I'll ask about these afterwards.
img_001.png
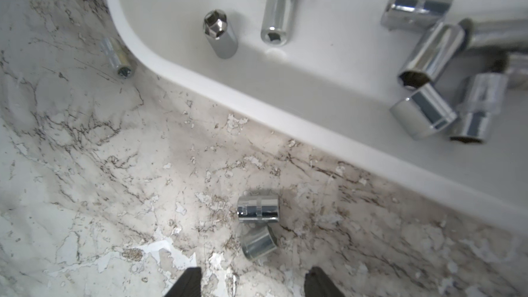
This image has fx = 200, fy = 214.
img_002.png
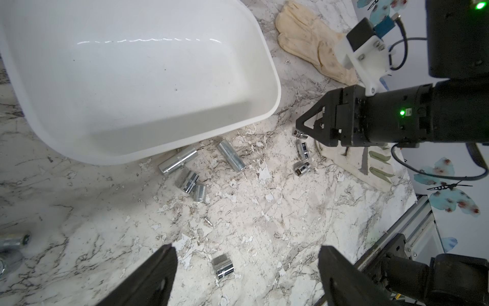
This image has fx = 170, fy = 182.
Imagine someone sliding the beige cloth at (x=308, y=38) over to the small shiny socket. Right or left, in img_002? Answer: left
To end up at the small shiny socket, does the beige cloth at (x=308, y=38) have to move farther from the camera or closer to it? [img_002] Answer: closer
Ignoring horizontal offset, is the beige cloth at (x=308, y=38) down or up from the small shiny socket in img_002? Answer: up
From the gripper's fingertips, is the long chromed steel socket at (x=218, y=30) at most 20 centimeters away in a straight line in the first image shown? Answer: yes
